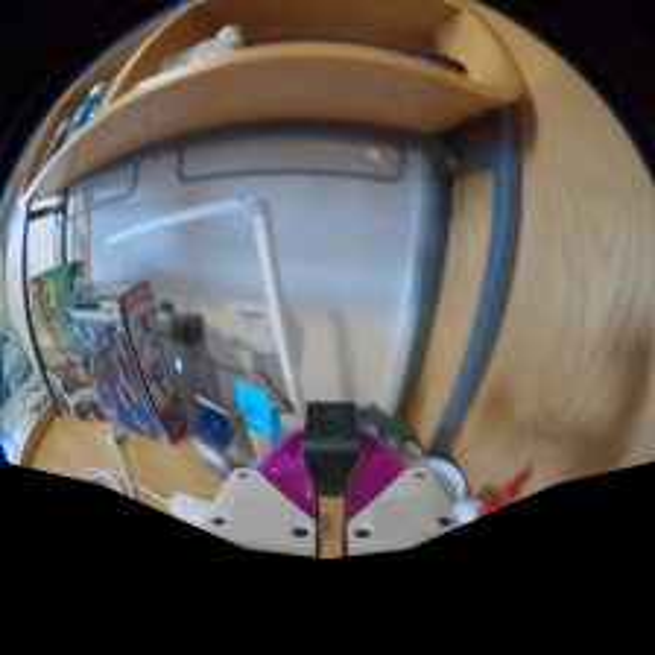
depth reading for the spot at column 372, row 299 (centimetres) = 47
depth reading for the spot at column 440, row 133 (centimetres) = 23
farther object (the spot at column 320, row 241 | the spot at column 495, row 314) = spot at column 320, row 241
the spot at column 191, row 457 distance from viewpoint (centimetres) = 37
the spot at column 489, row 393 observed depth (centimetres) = 26
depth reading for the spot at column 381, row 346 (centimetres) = 51
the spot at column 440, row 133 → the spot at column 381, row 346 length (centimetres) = 40
